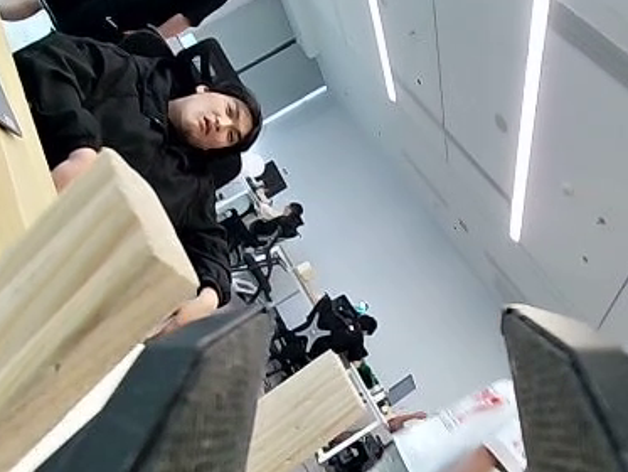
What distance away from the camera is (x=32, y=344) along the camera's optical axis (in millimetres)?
124

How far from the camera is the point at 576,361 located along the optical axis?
6.5 centimetres

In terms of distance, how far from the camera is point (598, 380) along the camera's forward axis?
0.203ft

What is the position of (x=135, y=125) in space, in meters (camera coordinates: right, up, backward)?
(-0.432, 0.267, -1.344)

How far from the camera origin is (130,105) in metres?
1.35

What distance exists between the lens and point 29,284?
0.13 meters

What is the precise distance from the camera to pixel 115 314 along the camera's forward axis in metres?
0.12

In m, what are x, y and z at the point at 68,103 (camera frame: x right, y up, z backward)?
(-0.511, 0.274, -1.176)

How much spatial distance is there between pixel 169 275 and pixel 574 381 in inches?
3.57

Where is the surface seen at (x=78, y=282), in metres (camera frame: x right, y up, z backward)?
(-0.053, -0.011, -0.124)

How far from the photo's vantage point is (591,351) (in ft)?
0.22

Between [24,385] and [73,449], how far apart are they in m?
0.07

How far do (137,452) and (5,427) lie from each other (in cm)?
8.6

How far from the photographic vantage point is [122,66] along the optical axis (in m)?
1.36

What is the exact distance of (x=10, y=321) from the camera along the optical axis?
0.420 feet
